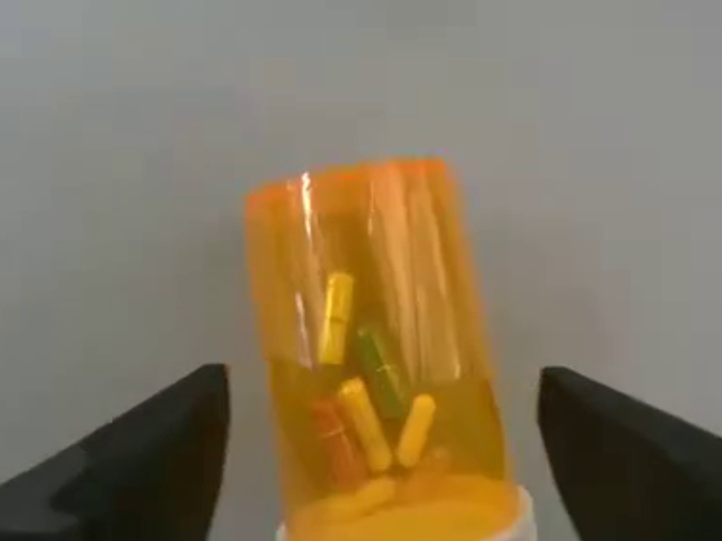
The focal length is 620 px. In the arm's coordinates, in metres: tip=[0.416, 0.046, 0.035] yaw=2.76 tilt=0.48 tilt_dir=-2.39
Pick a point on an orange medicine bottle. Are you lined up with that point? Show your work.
Orange medicine bottle: at (381, 393)
Where the gripper would land: (388, 390)
Error right in the picture ≈ -0.006 m
Error up in the picture ≈ 0.001 m
Picture right, in the arm's axes = (cos(yaw), sin(yaw)) = (cos(2.76), sin(2.76)) = (-0.928, 0.372)
Picture up, in the arm's axes = (-sin(yaw), cos(yaw)) = (-0.372, -0.928)
Move = error right × picture right + error up × picture up = -0.006 × (-0.928, 0.372) + 0.001 × (-0.372, -0.928) = (0.005, -0.003) m
New position = tip + move = (0.416, 0.046) + (0.005, -0.003) = (0.421, 0.043) m
Length of the move = √(0.005² + (-0.003)²) = 0.006 m
Lined up (within 0.02 m)? 0.006 < 0.02, so yes
